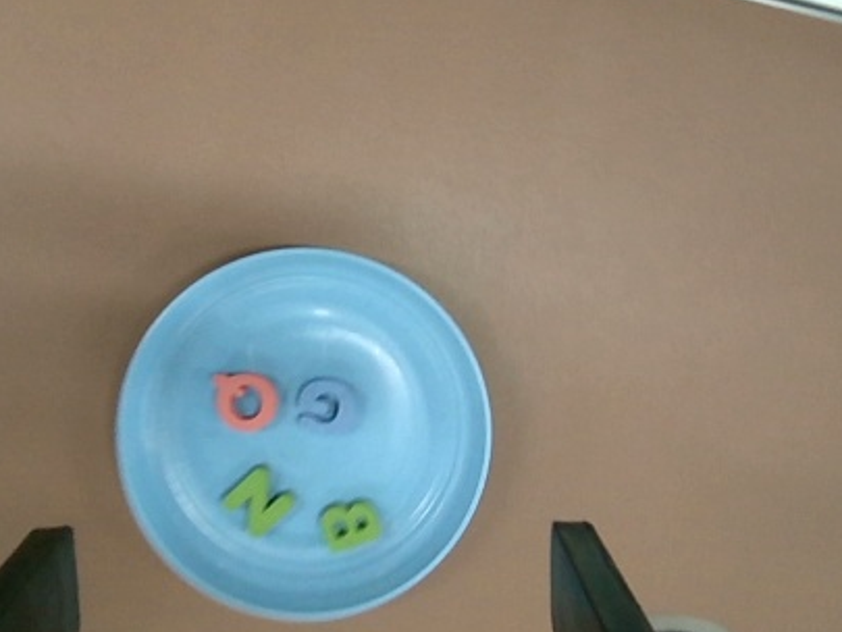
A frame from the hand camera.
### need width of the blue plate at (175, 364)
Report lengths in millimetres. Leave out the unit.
200

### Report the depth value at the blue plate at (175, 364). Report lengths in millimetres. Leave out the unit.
437

